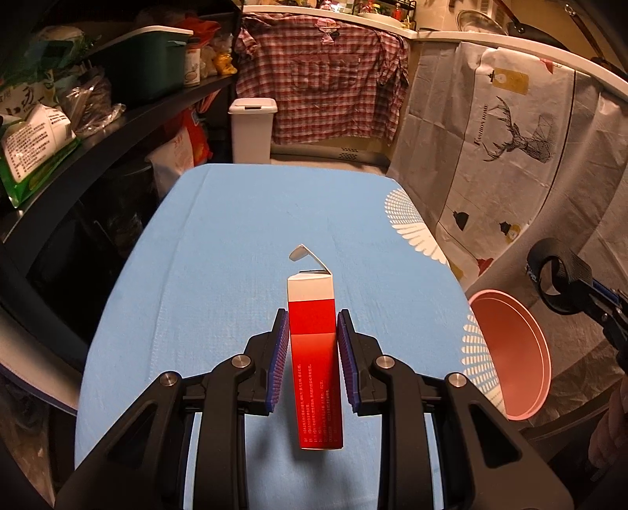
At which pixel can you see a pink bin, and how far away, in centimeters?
(510, 353), 35.3 centimeters

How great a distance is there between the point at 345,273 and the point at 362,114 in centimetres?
103.6

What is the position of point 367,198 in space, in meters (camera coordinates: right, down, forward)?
(0.098, -0.106, 0.434)

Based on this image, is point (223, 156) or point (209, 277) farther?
point (223, 156)

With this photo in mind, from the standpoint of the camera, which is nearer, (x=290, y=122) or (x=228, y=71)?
(x=228, y=71)

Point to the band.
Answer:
(557, 280)

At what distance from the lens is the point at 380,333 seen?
24.3cm

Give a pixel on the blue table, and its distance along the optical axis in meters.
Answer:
(235,243), 0.305 meters

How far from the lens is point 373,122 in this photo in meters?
1.051

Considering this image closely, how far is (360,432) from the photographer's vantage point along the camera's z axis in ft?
0.548

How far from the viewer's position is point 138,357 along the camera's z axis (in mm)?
174

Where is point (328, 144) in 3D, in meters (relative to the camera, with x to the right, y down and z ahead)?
(0.074, -0.606, 1.214)

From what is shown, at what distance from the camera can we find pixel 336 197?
41.8cm

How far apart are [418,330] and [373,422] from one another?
0.120m

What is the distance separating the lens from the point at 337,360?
0.116 m

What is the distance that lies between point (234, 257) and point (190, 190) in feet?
0.632

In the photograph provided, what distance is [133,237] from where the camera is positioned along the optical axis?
376mm

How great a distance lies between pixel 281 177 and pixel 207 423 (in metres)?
0.441

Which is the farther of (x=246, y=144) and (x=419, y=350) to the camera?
(x=246, y=144)

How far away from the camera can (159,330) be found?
0.659 ft
